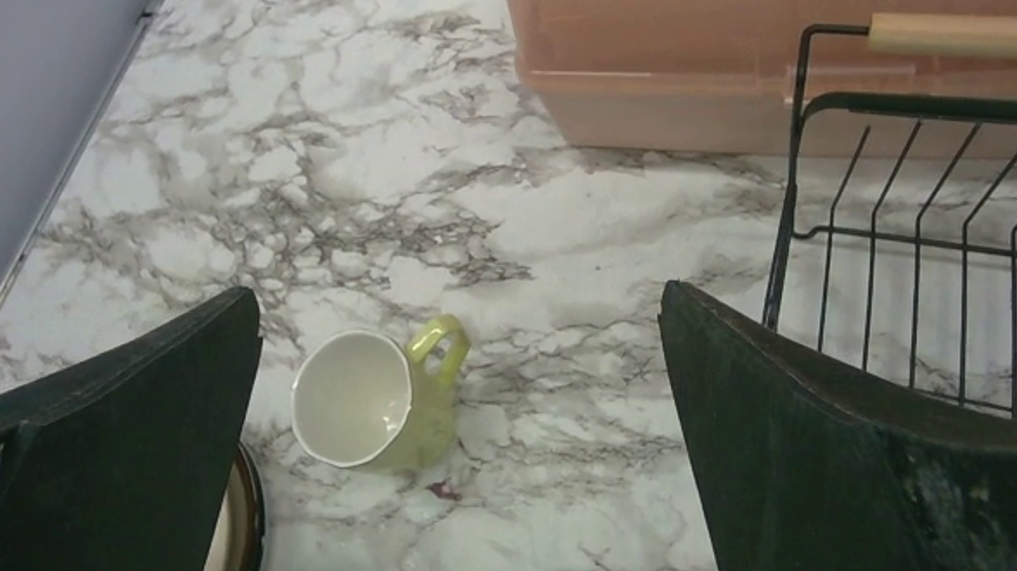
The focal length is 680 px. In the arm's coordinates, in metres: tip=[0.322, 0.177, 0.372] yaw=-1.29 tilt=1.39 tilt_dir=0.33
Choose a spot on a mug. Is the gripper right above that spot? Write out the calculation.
Mug: at (370, 409)
Going straight down, the gripper lands at: (632, 493)
Gap right in the image: about -0.165 m
Gap up in the image: about 0.055 m
Image right, in the arm's axes = (cos(yaw), sin(yaw)) = (cos(-1.29), sin(-1.29)) = (0.277, -0.961)
Image up, in the arm's axes = (-sin(yaw), cos(yaw)) = (0.961, 0.277)
Move = gap right * image right + gap up * image up = -0.165 * (0.277, -0.961) + 0.055 * (0.961, 0.277) = (0.007, 0.174) m
Goal = tip + move = (0.322, 0.177) + (0.007, 0.174) = (0.329, 0.351) m
Length of the move = sqrt(0.007^2 + 0.174^2) = 0.174 m
Lined up (within 0.02 m)? 0.174 >= 0.02, so no
